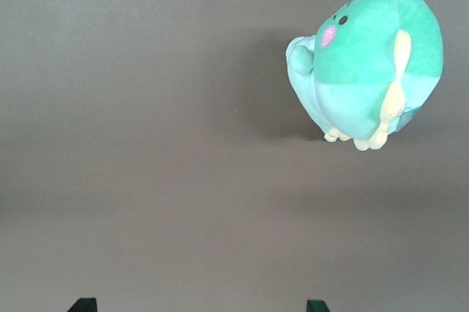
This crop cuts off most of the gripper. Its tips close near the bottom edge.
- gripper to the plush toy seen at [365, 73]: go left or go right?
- For the plush toy seen at [365, 73], it's right.
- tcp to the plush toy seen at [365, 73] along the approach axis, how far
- 0.127 m or so.
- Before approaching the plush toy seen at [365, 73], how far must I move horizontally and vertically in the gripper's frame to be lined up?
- Move the gripper 0.119 m to the right and 0.129 m up.
